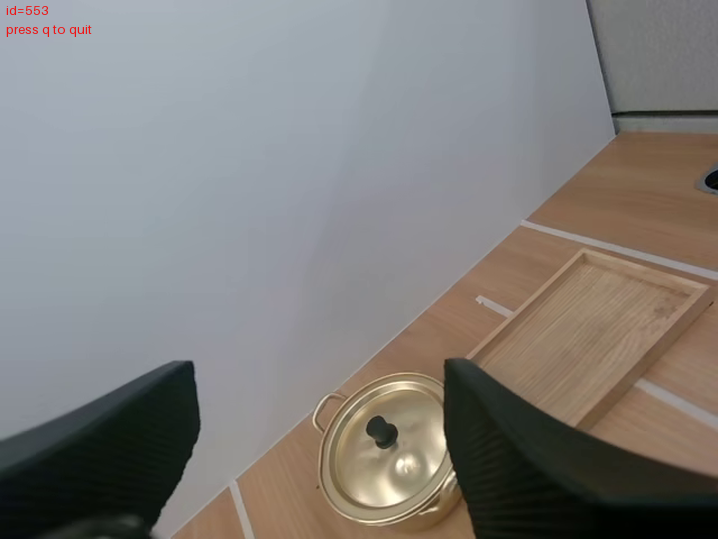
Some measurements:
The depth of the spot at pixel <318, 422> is 61.8cm.
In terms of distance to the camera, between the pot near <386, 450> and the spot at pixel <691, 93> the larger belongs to the spot at pixel <691, 93>.
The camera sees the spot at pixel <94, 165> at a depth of 43.3cm.
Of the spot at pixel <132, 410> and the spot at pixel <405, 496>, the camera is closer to the spot at pixel <132, 410>.
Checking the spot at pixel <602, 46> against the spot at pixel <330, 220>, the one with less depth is the spot at pixel <330, 220>.
